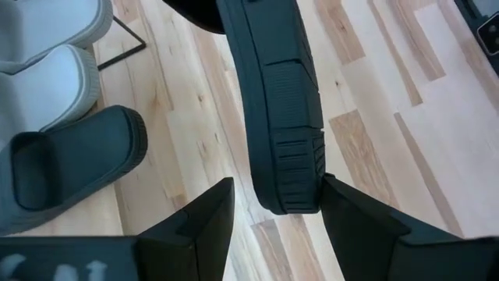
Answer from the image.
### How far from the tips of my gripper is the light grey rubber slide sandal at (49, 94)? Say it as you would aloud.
Thirty-three centimetres.

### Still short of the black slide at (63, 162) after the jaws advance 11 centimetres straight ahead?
Yes.

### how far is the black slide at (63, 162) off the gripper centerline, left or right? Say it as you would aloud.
Twenty-three centimetres left.

